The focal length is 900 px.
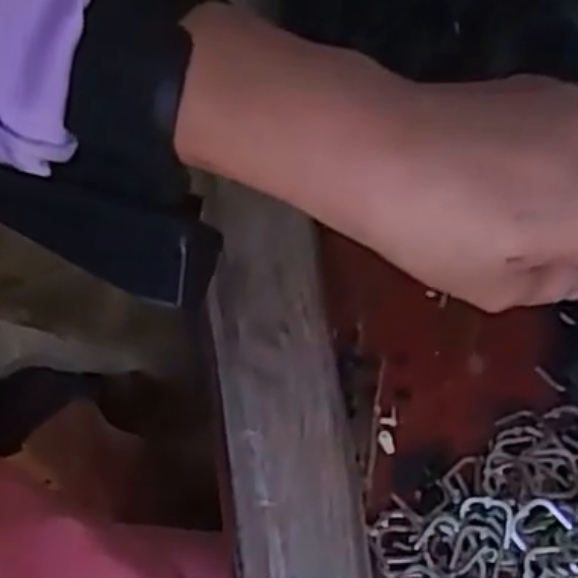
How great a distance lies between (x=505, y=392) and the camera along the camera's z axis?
13.03 inches

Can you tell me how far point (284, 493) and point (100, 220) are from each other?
0.338ft

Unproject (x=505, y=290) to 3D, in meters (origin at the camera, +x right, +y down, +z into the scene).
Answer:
(0.066, 0.001, 0.272)

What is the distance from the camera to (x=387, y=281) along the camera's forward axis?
1.134 feet

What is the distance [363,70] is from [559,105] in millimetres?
57

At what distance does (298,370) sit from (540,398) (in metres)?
0.093

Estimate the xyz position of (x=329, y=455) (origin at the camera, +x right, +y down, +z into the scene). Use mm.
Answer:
(14, 56, 298)

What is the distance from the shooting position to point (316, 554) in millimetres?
280

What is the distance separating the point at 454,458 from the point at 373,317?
0.212 feet

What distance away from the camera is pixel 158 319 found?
62.3cm

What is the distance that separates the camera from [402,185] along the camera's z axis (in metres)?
0.249

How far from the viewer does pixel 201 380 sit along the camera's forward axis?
645 mm

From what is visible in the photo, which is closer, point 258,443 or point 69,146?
point 69,146

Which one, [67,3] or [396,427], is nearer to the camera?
[67,3]

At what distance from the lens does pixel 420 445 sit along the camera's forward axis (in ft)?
1.041

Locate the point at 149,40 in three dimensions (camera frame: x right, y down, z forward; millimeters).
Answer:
(-37, -65, 254)

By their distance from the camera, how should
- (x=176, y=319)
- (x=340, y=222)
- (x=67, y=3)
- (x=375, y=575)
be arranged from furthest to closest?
(x=176, y=319) → (x=375, y=575) → (x=340, y=222) → (x=67, y=3)

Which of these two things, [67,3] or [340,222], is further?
[340,222]

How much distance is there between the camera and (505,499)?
0.978 ft

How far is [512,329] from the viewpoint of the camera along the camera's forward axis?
13.48 inches

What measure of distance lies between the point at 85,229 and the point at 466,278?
11.5 cm

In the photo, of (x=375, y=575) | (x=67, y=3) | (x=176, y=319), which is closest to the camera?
(x=67, y=3)

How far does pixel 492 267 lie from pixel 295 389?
8.7 centimetres
